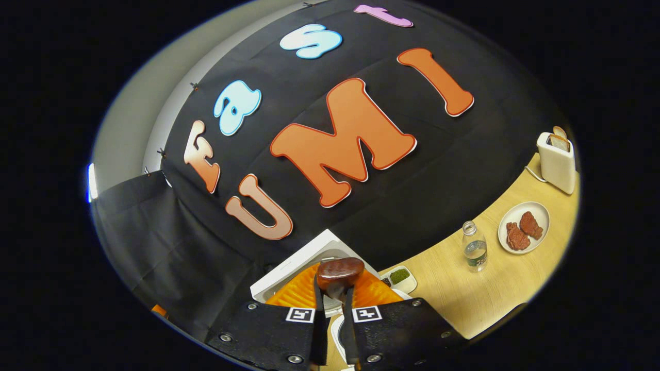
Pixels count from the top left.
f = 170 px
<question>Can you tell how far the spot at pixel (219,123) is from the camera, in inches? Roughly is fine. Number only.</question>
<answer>17</answer>
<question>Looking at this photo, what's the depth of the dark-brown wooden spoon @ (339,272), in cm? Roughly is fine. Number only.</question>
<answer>10</answer>
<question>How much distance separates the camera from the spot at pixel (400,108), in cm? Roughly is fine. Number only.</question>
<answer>37</answer>
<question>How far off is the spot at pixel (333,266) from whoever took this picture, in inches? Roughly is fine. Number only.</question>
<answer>4</answer>
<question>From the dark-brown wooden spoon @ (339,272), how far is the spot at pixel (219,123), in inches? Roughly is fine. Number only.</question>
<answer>24</answer>
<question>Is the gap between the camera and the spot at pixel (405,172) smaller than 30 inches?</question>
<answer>yes</answer>
